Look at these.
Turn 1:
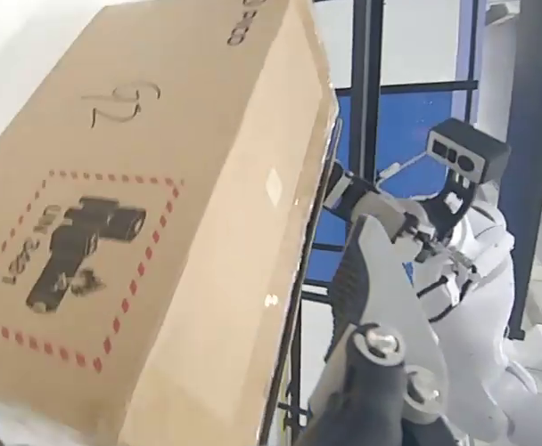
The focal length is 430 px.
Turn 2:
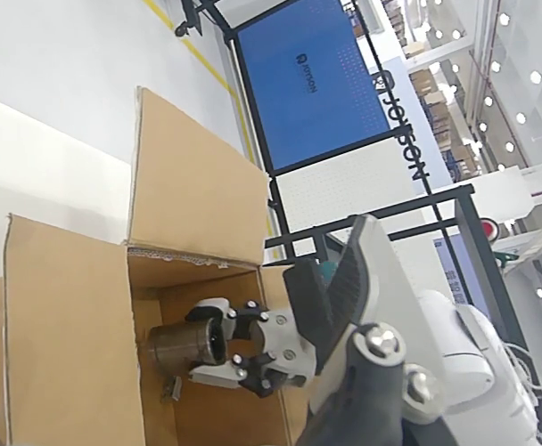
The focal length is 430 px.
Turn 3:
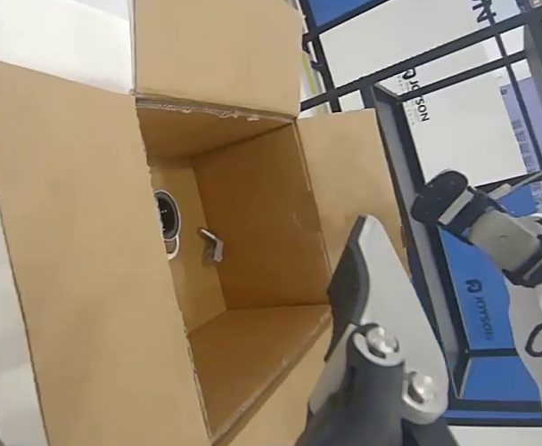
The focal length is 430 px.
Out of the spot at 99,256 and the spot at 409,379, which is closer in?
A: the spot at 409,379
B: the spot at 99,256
A

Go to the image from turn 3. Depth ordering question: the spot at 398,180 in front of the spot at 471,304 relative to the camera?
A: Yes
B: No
A

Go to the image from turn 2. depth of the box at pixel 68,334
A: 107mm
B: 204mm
B

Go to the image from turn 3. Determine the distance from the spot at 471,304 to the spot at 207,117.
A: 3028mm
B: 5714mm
A

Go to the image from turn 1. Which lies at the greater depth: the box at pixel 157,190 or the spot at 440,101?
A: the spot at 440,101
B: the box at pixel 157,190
A

